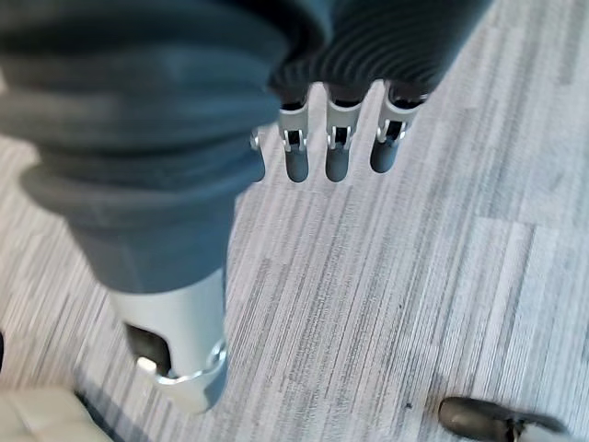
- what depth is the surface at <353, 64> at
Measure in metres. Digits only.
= 0.069
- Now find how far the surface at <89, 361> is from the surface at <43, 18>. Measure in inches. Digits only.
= 51.0
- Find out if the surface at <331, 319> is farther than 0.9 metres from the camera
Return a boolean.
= False
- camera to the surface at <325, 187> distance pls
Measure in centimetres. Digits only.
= 75.4
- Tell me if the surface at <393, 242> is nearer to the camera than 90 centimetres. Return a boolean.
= True
